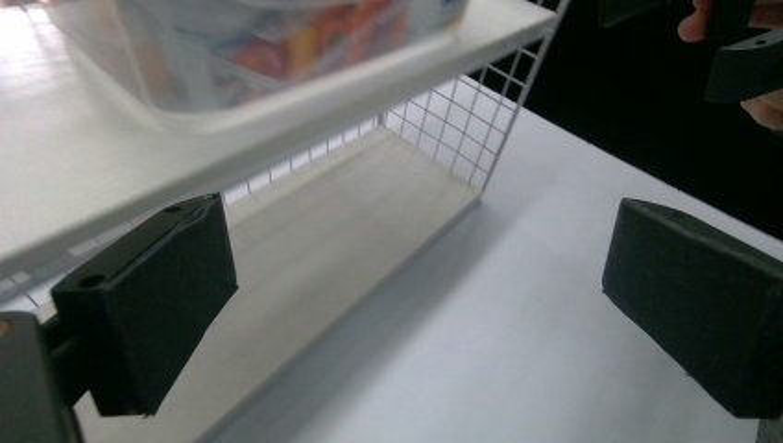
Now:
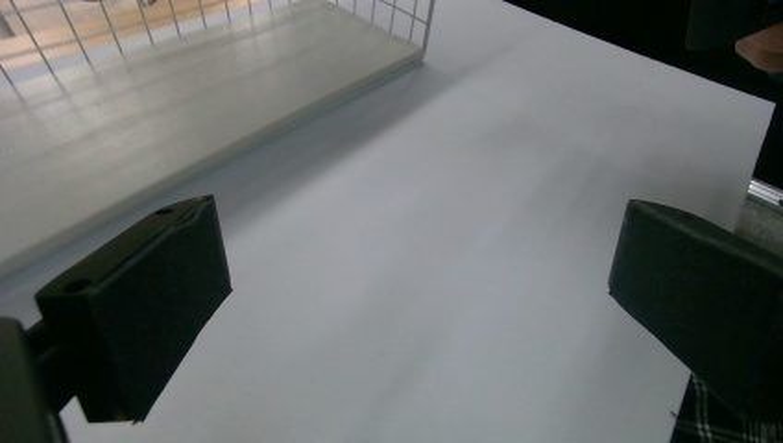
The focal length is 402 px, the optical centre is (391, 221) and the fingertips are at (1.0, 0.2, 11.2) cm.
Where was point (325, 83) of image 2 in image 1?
[405, 240]
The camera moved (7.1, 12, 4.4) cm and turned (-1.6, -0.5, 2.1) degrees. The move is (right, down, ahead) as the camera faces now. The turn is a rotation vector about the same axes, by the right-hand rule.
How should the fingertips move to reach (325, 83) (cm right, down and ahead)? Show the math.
In image 1: (405, 240)
Lens distortion: small
Corrected for the turn = (405, 240) rotated by (1.6, 0.5, -2.1) degrees = (409, 228)
Disparity in y = 228 - 83 = 145 px
Pixels from centre = 228 - 221 = 7 px
Depth = (focal length * move down - pixels from centre * move ahead) / disparity = (402 * 12 - 7 * 4.4) / 145 = (4824 - 30.8) / 145 = 4793.2 / 145 = 33.1 cm
Right of the camera = (x - centre x) * depth / focal length = (325 - 391) * 33.1 / 402 = -5.4 cm
Down from the camera = (y - centre y) * depth / focal length = (83 - 221) * 33.1 / 402 = -11.4 cm
From the fingertips = (right, down, depth) - fingertips = (-5.4, -11.4, 33.1) - (1.0, 0.2, 11.2) = (-6.4, -11.6, 21.9) cm
Between the fingers? no
